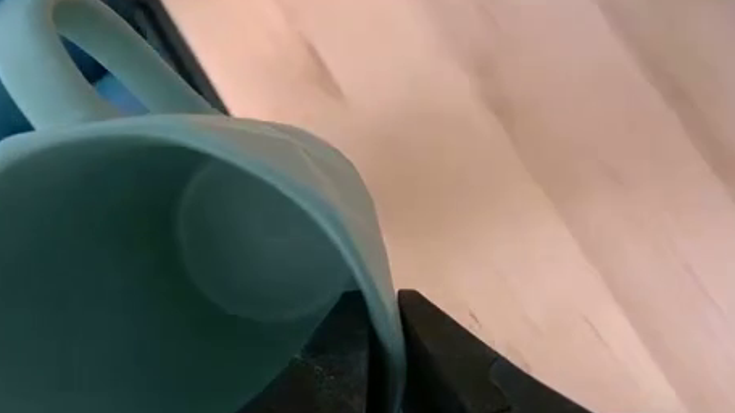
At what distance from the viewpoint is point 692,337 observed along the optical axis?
0.169 metres

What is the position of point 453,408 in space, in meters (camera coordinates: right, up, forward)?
(0.011, -0.026, 0.067)

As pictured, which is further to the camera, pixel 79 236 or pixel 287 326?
pixel 287 326

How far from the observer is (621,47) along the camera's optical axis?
0.541 feet

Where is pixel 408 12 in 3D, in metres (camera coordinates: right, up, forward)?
(0.015, 0.071, 0.194)

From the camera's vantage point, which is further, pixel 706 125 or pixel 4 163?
pixel 706 125

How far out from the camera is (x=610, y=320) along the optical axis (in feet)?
0.590

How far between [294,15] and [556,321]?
0.158 meters

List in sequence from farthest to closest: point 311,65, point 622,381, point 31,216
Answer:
point 311,65 → point 622,381 → point 31,216

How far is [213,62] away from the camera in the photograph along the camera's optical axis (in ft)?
0.795

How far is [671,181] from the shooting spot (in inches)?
6.48

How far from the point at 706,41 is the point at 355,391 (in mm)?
150

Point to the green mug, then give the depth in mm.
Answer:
(147,299), 142 mm

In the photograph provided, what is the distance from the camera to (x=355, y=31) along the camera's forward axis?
20.6 centimetres

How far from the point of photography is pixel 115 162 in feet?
0.376

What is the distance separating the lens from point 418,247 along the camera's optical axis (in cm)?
20.9

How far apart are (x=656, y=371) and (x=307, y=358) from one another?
150mm

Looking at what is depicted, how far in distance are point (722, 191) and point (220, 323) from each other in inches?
6.07
